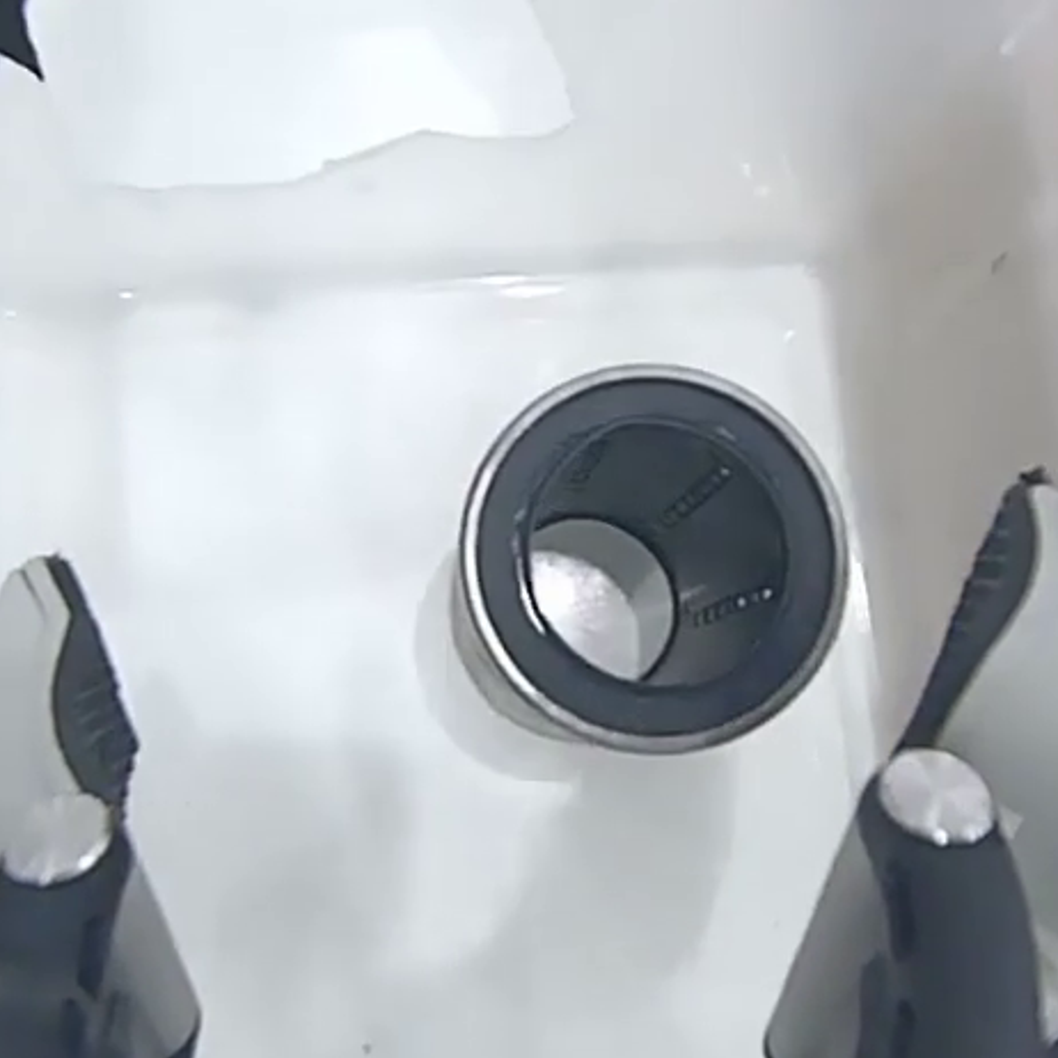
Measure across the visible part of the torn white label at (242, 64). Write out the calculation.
Real size ≈ 6.9 cm
Edge pixels: (46, 81), (549, 39)
Size in pixels = √((549 − 46)² + (81 − 39)²) = 505 px
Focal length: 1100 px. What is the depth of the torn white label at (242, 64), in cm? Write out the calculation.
Distance from the camera = focal length × real size ÷ size in pixels = 1100 × 6.9 ÷ 505 = 15.0 cm
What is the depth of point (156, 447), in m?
0.208
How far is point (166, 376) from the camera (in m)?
0.211
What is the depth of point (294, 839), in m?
0.198
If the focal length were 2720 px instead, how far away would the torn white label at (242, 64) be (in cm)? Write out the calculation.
Distance from the camera = focal length × real size ÷ size in pixels = 2720 × 6.9 ÷ 505 = 37.2 cm
